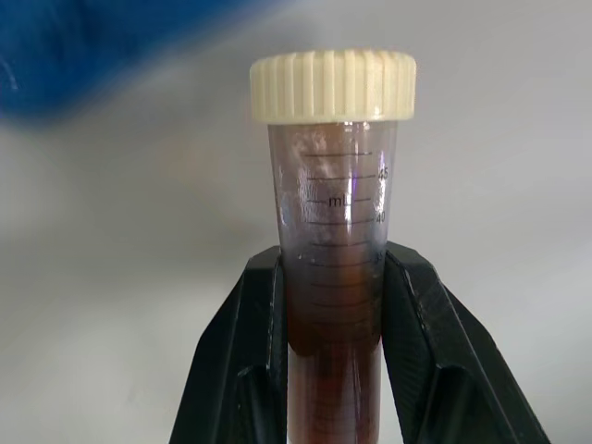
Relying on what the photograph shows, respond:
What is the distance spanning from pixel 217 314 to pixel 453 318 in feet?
0.14

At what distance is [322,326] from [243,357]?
0.02m

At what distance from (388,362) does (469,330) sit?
0.075 ft

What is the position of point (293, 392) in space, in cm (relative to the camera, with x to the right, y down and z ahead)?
(0.0, 4.1, 8.9)

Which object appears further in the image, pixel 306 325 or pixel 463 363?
pixel 306 325

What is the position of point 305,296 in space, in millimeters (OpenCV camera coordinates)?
(2, 16, 79)

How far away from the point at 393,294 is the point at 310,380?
2.9 cm

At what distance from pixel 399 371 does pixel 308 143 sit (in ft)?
0.16

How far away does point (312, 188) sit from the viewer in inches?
2.83

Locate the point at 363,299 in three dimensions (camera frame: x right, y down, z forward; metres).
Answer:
(0.015, 0.016, 0.078)

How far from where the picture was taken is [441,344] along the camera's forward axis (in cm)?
6.1

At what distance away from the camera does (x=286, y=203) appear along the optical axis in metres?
0.08

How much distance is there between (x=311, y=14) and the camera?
119mm

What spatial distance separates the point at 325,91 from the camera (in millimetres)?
65

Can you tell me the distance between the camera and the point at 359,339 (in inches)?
3.18

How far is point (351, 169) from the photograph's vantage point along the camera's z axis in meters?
0.07

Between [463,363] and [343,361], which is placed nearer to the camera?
[463,363]

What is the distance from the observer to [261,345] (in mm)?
62

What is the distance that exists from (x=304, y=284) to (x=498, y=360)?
1.48 inches

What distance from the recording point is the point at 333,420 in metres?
0.09
